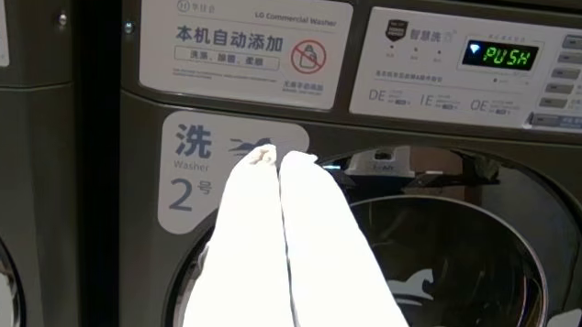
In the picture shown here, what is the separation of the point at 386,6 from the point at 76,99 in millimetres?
326

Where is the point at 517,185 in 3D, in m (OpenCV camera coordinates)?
(0.249, 0.026, 0.699)

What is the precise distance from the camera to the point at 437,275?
2.510 ft

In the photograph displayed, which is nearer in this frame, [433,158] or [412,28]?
[412,28]

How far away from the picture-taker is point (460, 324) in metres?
0.812

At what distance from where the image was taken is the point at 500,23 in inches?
23.17

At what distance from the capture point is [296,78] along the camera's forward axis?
594mm

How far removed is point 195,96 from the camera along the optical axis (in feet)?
1.958

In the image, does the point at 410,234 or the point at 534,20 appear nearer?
the point at 534,20

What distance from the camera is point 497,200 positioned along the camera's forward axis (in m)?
0.706

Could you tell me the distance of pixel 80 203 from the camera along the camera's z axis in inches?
26.99

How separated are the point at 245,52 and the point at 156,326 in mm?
377

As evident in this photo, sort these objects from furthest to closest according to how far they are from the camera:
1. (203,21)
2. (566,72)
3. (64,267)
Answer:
1. (64,267)
2. (566,72)
3. (203,21)

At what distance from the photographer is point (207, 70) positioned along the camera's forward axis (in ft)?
1.920

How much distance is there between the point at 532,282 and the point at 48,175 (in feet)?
1.984

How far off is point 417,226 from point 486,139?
0.132 metres

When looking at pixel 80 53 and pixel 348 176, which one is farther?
pixel 348 176

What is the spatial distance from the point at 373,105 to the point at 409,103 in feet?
0.119

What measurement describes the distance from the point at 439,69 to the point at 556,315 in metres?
0.408

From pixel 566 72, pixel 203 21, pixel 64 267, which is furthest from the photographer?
pixel 64 267

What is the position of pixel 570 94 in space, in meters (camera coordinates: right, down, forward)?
(0.275, -0.067, 0.636)

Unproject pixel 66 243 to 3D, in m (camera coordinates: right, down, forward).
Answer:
(-0.272, 0.096, 0.698)

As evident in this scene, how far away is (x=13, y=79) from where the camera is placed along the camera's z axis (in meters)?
0.577
